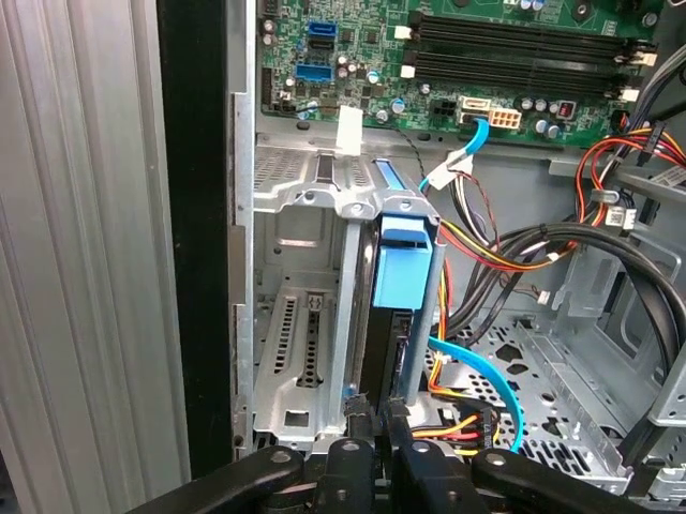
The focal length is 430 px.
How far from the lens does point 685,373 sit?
19.1 centimetres

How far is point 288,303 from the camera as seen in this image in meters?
0.33

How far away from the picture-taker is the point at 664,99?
291 mm

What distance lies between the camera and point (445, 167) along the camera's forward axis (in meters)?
0.25

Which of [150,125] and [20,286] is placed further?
[20,286]

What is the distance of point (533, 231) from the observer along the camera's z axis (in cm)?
27.6

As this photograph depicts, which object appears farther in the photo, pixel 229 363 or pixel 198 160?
pixel 229 363

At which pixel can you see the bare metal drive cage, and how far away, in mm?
[299, 321], 302 mm

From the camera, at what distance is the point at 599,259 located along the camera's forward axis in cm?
28.2

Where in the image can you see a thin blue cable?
(493,372)

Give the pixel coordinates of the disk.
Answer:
(386,343)

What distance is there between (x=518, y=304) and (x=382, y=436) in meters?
0.27

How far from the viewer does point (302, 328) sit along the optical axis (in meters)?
0.29

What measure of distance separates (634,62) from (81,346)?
0.47 meters

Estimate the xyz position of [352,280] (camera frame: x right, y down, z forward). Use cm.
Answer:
(0.4, 0.7, 17.8)

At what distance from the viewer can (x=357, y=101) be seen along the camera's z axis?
278mm

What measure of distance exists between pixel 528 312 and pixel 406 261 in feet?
0.80

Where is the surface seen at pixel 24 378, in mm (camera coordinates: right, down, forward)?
(-293, 107, 385)

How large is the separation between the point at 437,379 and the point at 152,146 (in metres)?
0.26

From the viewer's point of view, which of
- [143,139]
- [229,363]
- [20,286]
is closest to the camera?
[229,363]
